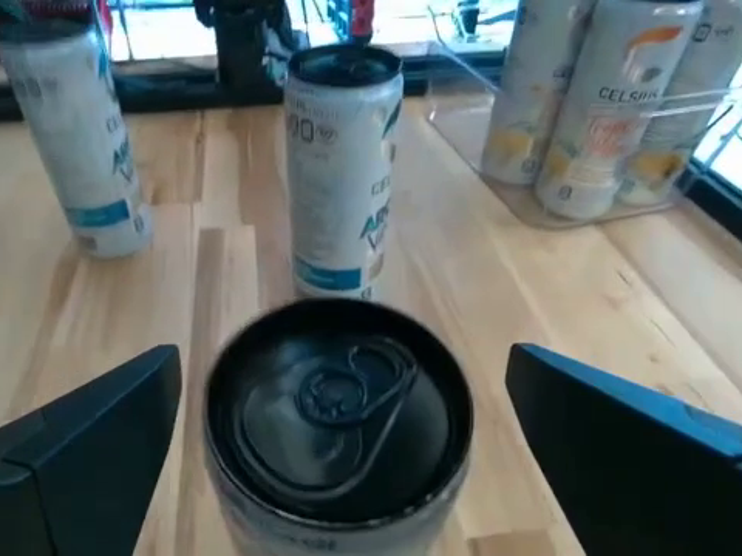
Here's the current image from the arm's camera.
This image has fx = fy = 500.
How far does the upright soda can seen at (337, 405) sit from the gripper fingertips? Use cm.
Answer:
About 1.3cm
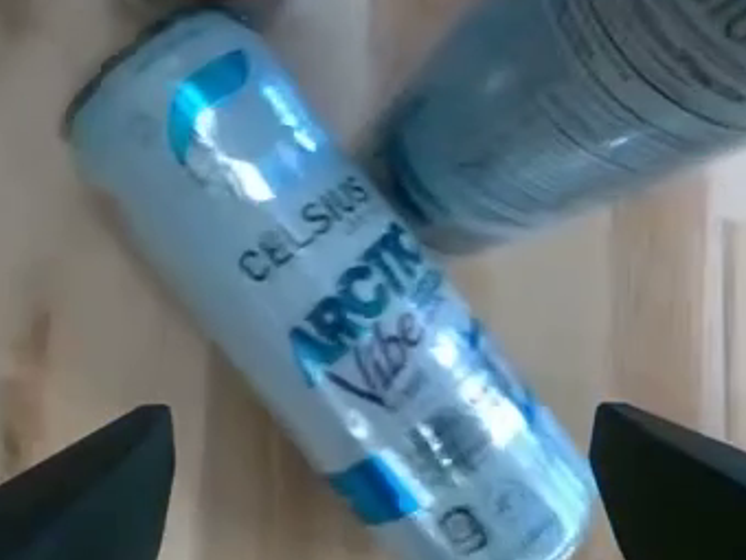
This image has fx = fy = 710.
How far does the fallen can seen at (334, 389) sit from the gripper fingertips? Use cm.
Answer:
About 5.4cm
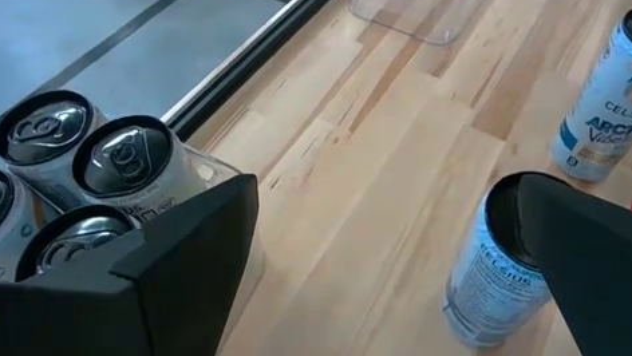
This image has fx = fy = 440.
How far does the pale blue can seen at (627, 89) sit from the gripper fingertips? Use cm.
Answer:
About 27.1cm
